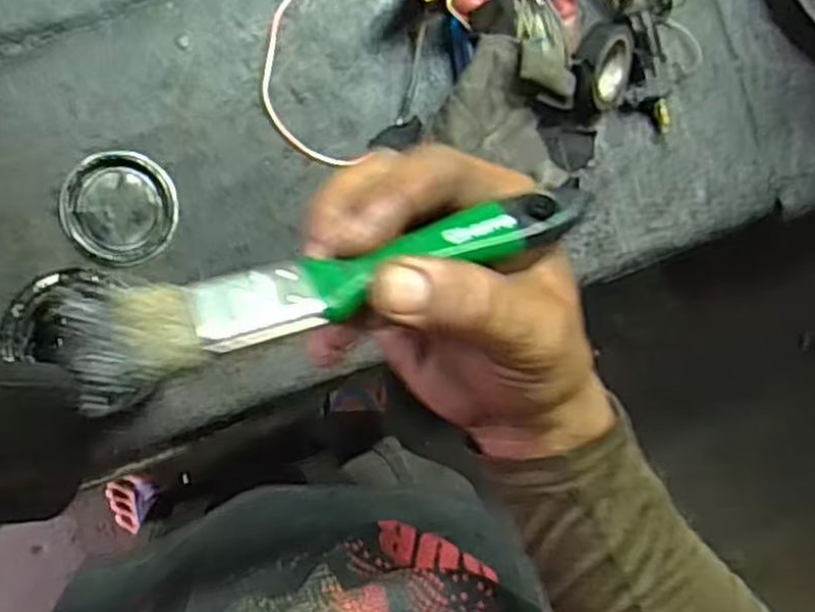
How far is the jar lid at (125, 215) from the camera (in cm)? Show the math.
Edges: (56, 208), (180, 208)
Actual span across the line of sight ≈ 8.4 cm
Span in the image = 180 - 56 = 124 px
Focal length ≈ 780 px
Depth = focal length * actual span / span in the image = 780 * 8.4 / 124 = 52.8 cm
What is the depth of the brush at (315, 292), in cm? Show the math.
Edges: (61, 333), (583, 217)
Actual span across the line of sight ≈ 16.4 cm
Span in the image = sqrt((583 - 61)^2 + (333 - 217)^2) = 535 px
Depth = focal length * actual span / span in the image = 780 * 16.4 / 535 = 23.9 cm
